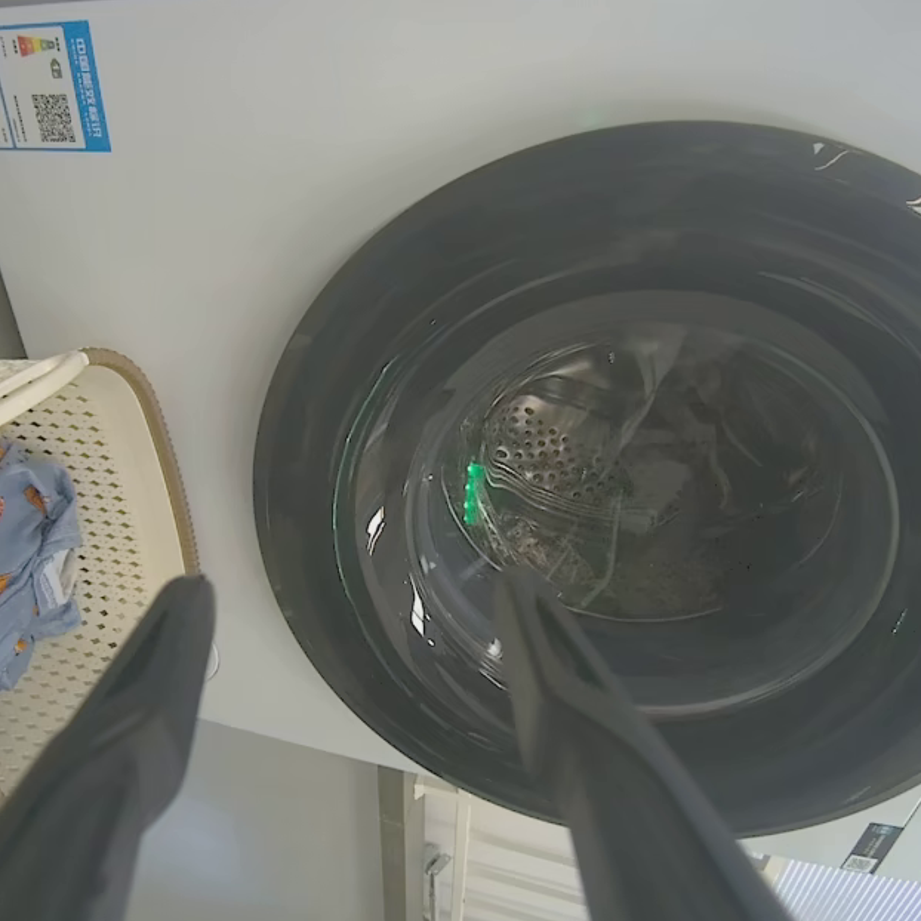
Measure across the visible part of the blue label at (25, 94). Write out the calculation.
Real size ≈ 6.5 cm
Opposite edges: (20, 24), (29, 149)
Size in pixels = sqrt((29 - 20)^2 + (149 - 24)^2) = 125 px
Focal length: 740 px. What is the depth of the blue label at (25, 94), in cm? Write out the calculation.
Depth = focal length * real size / size in pixels = 740 * 6.5 / 125 = 38.5 cm
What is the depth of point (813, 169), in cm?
30.4
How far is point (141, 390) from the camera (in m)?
0.482
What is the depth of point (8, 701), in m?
0.533
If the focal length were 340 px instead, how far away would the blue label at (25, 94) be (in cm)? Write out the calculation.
Depth = focal length * real size / size in pixels = 340 * 6.5 / 125 = 17.7 cm
